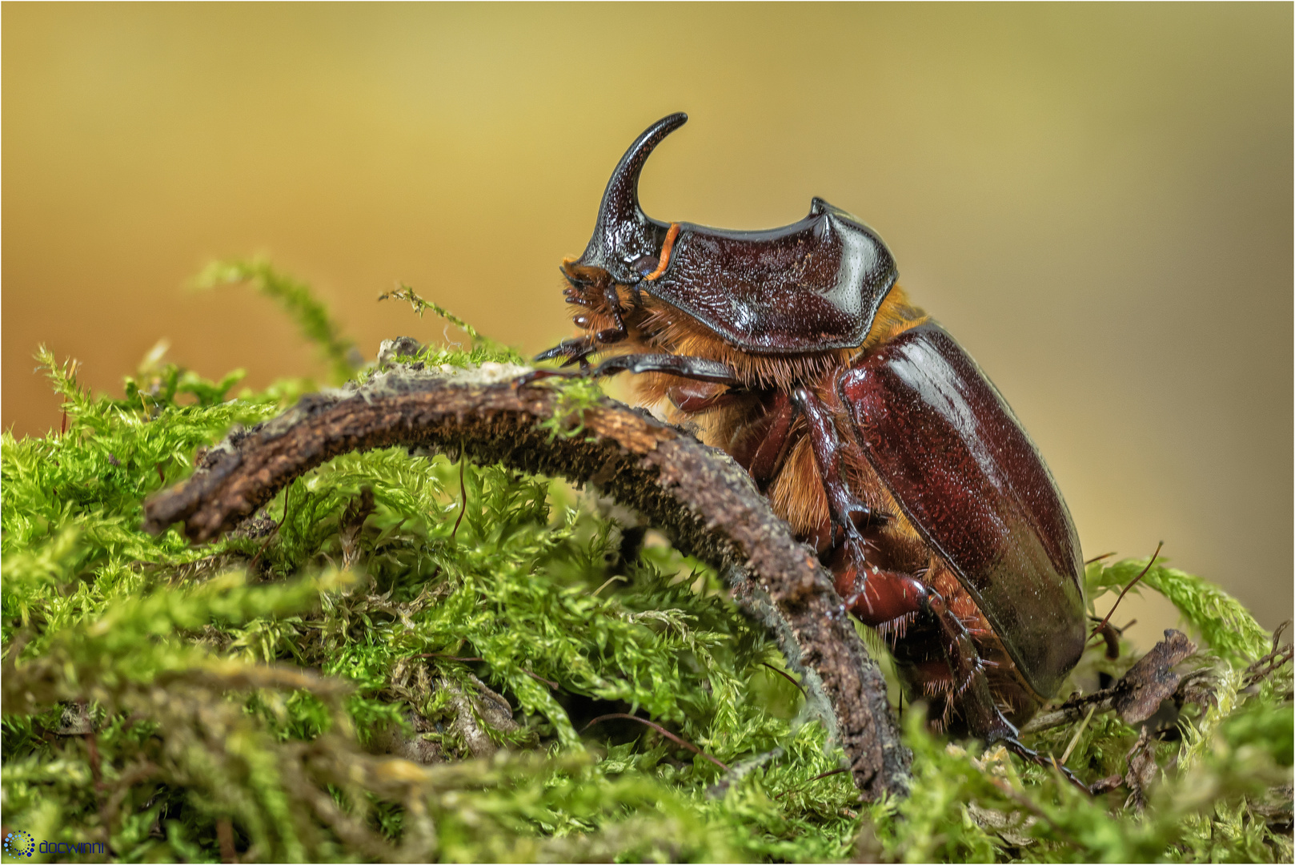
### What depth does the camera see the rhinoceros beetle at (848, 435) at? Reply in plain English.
2.3 inches from the camera.

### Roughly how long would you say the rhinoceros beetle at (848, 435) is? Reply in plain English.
1.7 inches, roughly.

